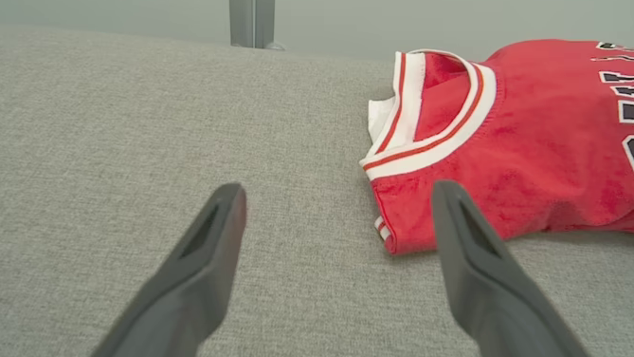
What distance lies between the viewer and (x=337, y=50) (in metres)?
0.788

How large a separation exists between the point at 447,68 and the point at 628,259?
0.553 ft

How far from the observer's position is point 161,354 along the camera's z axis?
0.070 metres

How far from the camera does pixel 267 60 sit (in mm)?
429

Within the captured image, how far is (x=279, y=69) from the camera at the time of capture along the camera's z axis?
0.409 m

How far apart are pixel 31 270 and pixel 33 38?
11.85 inches

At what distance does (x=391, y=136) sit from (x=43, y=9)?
28.59 inches

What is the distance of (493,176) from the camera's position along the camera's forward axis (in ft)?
0.809

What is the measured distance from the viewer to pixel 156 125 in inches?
12.14

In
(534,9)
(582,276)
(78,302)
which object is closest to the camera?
(78,302)

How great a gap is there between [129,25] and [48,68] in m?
0.445

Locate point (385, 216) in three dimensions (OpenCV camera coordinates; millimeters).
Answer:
(35, 20, 243)

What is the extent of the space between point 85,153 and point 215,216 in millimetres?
219

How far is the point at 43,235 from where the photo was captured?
22.9 cm

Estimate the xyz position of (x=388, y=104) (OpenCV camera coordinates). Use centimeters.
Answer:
(5.1, -5.3, 33.7)

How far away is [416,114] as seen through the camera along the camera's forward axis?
30.5cm

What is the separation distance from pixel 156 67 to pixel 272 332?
26.5cm

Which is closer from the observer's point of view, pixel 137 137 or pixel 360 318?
pixel 360 318

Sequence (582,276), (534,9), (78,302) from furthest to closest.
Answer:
(534,9), (582,276), (78,302)

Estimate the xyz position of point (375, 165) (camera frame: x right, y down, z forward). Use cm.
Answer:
(3.3, -0.7, 26.5)

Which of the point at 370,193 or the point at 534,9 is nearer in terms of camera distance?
the point at 370,193

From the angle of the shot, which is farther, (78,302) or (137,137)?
(137,137)

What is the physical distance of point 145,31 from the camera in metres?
0.771
